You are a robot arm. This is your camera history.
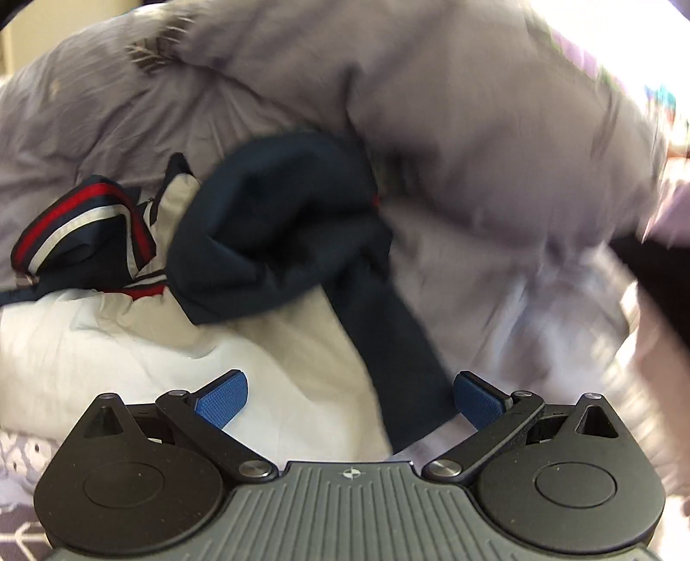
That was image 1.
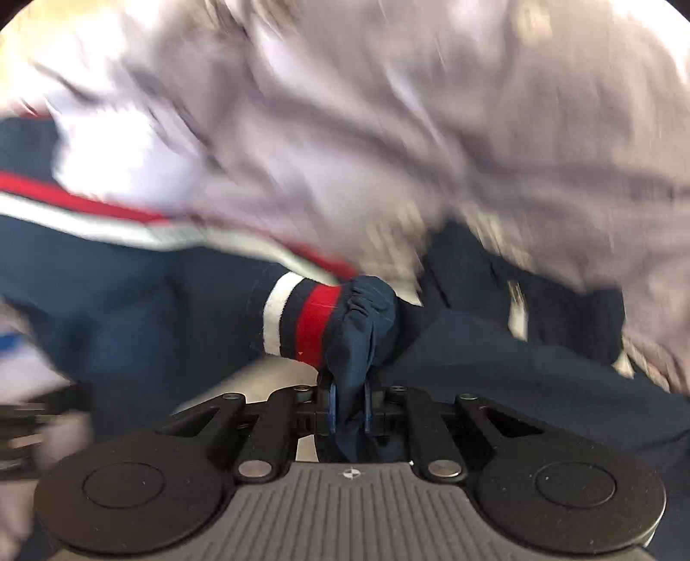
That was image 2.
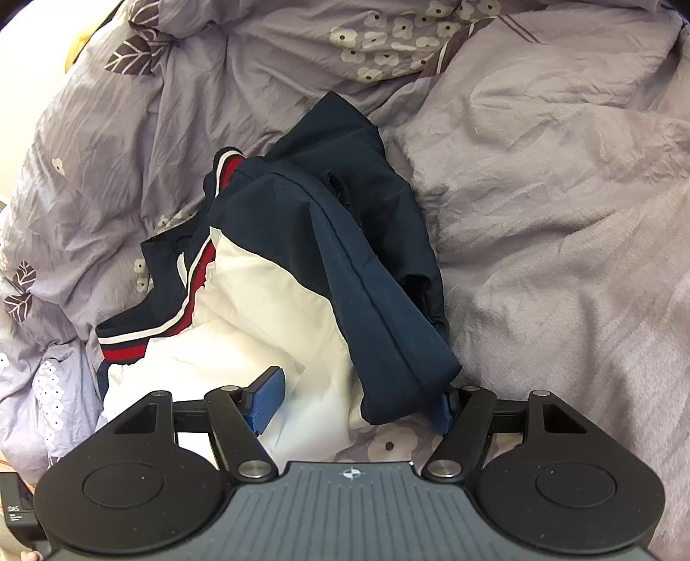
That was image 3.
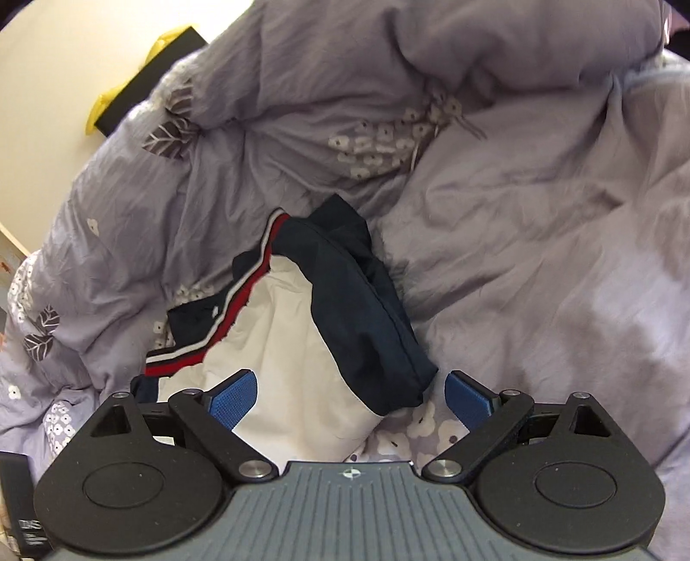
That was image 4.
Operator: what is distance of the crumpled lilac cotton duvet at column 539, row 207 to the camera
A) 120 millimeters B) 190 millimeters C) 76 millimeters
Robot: B
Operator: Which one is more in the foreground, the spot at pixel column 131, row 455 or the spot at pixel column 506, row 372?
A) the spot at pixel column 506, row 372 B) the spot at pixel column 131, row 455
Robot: B
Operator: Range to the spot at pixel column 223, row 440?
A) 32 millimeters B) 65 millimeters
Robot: B
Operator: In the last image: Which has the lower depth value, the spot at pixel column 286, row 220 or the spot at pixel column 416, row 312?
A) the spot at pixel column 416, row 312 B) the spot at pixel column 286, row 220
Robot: A
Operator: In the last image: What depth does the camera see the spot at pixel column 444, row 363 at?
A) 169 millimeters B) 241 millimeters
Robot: A
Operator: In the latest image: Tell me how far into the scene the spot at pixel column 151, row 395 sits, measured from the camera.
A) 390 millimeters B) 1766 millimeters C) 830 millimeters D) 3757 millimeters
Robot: A
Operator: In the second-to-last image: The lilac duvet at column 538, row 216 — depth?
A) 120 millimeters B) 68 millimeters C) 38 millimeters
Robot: A
